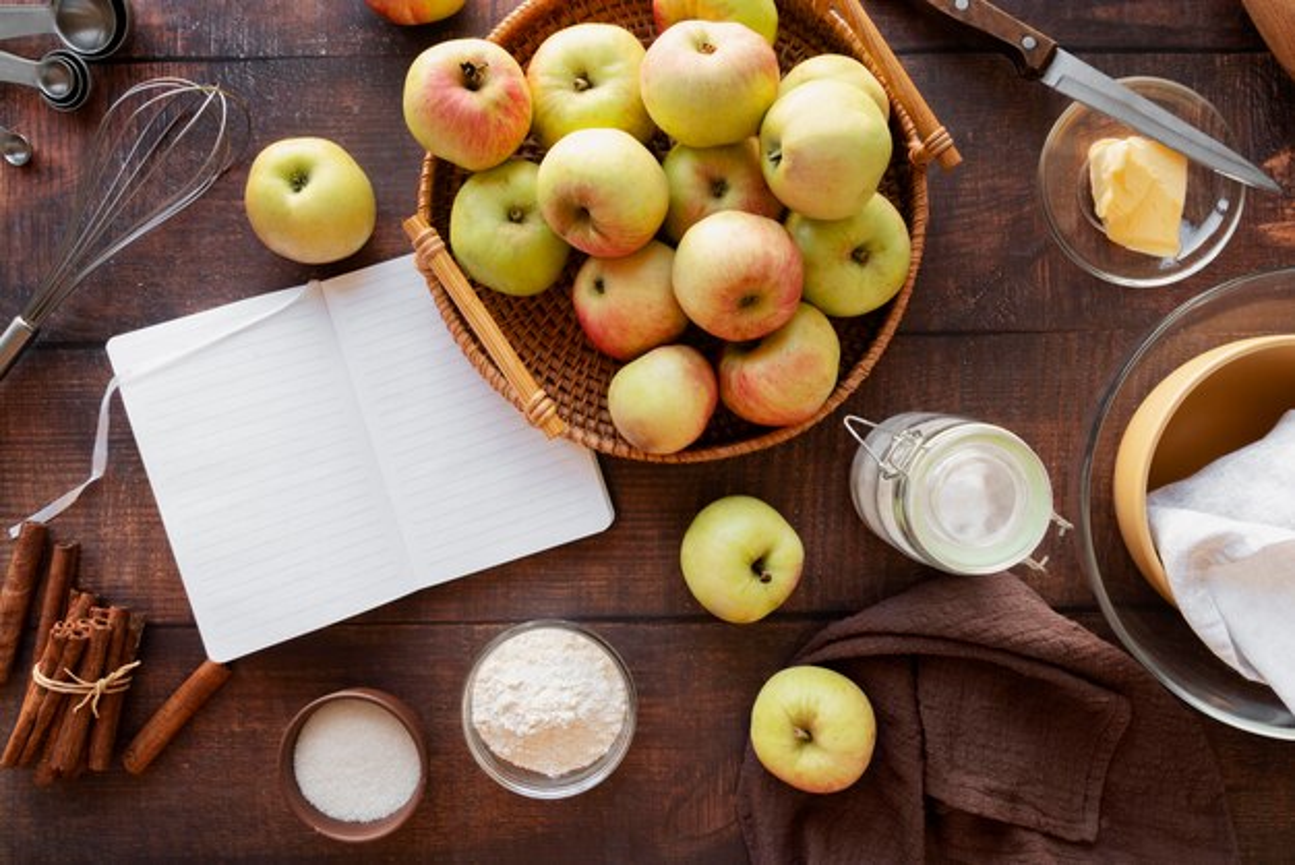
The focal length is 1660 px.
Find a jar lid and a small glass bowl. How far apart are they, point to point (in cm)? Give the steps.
Jar lid: pixel (977, 499), depth ≈ 91.7 cm
Small glass bowl: pixel (1080, 214), depth ≈ 98.5 cm
Difference across the image ≈ 18.2 cm
Depth difference = 98.5 - 91.7 = 6.8 cm
Total distance = sqrt(difference across the image^2 + depth difference^2) = sqrt(18.2^2 + 6.8^2) = 19.4 cm
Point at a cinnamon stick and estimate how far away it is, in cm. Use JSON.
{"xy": [79, 706], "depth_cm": 97.4}
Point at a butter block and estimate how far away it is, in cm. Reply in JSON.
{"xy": [1138, 193], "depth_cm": 96.1}
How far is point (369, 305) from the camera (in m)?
0.992
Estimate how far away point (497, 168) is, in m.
0.911
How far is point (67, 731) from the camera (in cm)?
98.1
